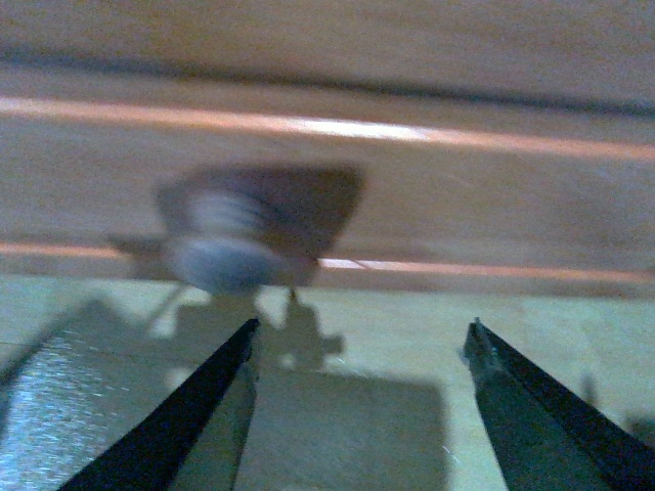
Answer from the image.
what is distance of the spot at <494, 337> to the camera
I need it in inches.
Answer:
3.7 in.
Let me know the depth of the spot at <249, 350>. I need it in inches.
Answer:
3.5 in.
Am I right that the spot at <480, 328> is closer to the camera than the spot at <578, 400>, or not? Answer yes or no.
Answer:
No.
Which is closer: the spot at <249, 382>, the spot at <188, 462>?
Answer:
The spot at <188, 462>.
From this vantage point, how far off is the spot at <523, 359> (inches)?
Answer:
3.4 in.
